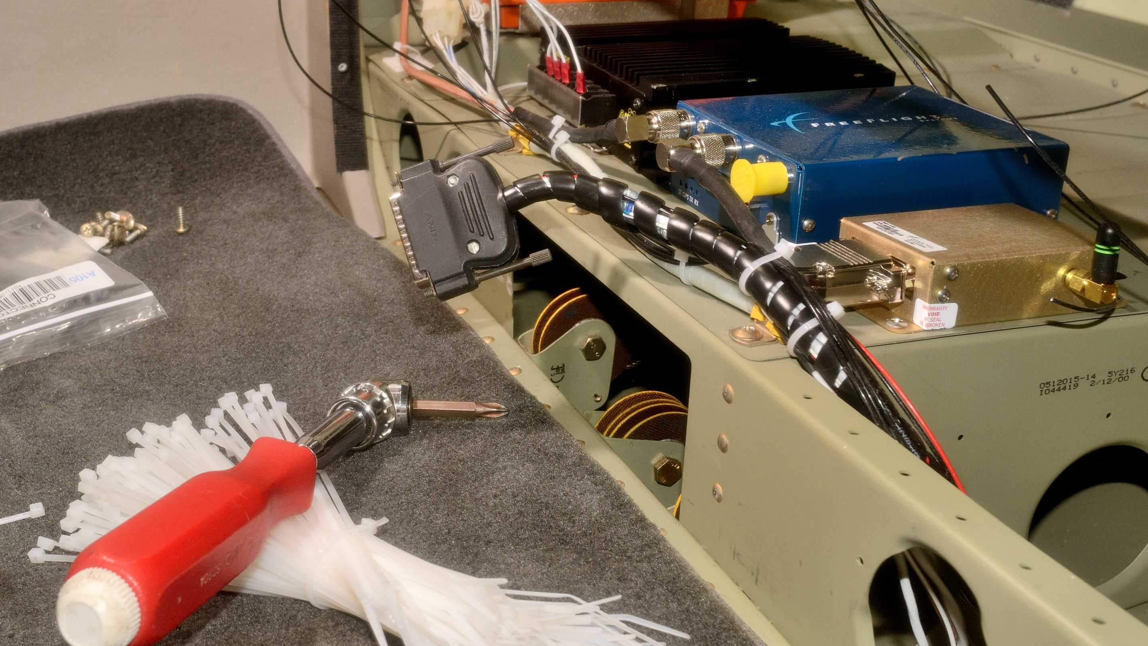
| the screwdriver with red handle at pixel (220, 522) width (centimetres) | 3.2 |
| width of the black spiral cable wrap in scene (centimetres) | 1.8 |
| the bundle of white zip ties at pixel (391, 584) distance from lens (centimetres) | 41.3 |
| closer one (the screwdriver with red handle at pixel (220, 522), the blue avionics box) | screwdriver with red handle |
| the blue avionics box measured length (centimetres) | 15.3 |
